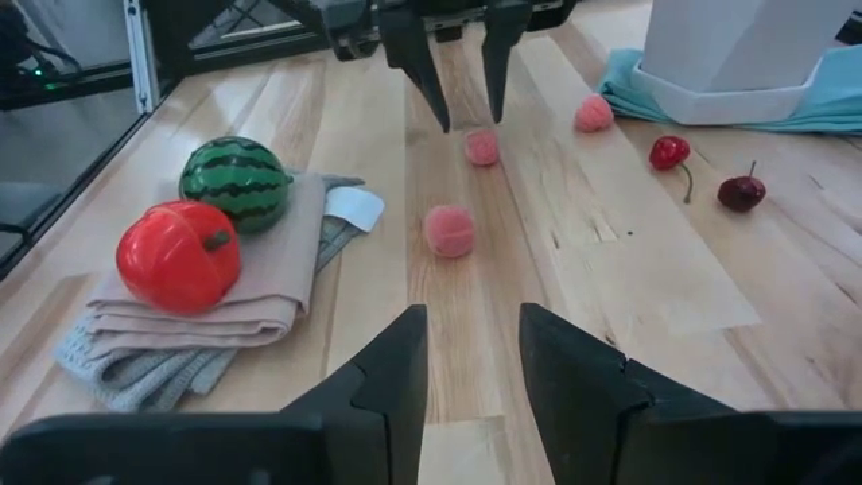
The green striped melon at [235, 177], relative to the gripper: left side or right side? Left.
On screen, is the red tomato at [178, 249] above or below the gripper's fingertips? Above.
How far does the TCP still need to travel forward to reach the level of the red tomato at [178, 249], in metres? 0.103 m.
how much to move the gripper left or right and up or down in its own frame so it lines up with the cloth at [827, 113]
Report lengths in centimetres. Right: 26.3 cm, up: 3.6 cm.
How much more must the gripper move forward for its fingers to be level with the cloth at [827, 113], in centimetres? 21.8 cm.
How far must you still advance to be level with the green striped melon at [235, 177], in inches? 6.0 in.
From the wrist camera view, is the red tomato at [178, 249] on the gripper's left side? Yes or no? Yes.
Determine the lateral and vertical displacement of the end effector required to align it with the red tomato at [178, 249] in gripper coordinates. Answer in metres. Left: 0.136 m, down: 0.021 m.
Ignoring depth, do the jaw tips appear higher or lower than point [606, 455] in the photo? Higher.
